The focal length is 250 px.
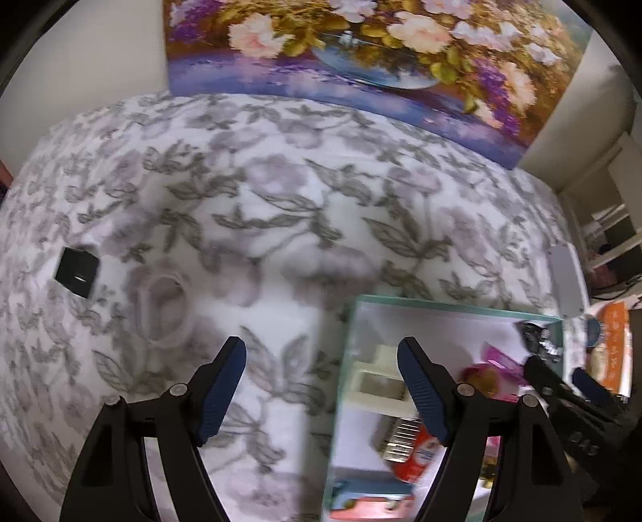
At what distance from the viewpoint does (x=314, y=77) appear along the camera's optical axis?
0.829ft

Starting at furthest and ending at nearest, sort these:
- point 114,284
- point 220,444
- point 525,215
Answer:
point 525,215 → point 114,284 → point 220,444

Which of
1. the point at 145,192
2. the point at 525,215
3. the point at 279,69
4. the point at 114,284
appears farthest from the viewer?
the point at 525,215

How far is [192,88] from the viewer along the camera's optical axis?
26.1 cm

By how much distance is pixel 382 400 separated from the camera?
0.145m

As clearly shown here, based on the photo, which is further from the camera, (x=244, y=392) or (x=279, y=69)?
(x=279, y=69)

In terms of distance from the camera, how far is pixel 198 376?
78 millimetres

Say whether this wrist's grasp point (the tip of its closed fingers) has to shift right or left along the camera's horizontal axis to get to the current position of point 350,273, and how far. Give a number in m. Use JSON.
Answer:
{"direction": "right", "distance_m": 0.026}

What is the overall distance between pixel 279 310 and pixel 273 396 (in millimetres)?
68

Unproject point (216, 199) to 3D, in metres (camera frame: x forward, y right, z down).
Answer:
(0.215, -0.100, -0.074)

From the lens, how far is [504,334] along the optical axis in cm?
20.9

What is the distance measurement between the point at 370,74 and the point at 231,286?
1.014 ft

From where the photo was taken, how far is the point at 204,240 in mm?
199

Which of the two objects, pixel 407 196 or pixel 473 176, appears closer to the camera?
pixel 407 196

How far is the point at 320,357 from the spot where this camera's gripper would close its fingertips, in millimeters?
61

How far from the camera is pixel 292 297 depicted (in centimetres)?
19.6

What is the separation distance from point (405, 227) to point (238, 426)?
23.3cm

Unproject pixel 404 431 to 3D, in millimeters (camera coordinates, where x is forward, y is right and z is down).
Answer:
(154, 65, 119)

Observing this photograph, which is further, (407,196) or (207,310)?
(407,196)

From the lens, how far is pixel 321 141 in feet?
0.834

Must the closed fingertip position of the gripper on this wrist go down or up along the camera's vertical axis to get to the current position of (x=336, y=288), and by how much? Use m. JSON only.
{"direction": "up", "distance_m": 0.024}

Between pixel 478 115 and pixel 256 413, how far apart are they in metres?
0.448

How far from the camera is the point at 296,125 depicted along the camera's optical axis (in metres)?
0.261

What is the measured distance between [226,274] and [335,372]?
0.390 feet

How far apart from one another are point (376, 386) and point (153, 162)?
1.094 ft

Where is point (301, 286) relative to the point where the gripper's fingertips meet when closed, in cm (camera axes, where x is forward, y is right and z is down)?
(6.8, -1.5, -2.6)

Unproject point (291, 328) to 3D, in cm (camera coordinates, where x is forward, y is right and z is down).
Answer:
(18.8, -2.2, 4.1)
